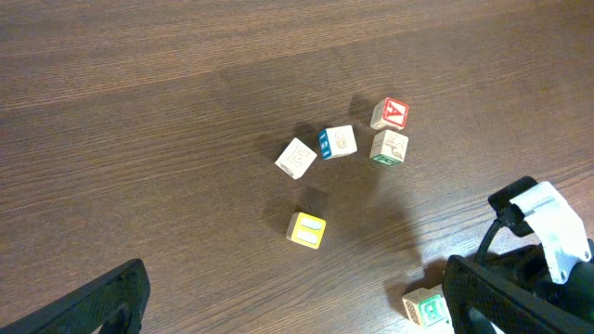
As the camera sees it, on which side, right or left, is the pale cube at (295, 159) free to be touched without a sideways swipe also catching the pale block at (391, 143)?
left

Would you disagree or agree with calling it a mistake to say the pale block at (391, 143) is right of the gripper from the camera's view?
disagree

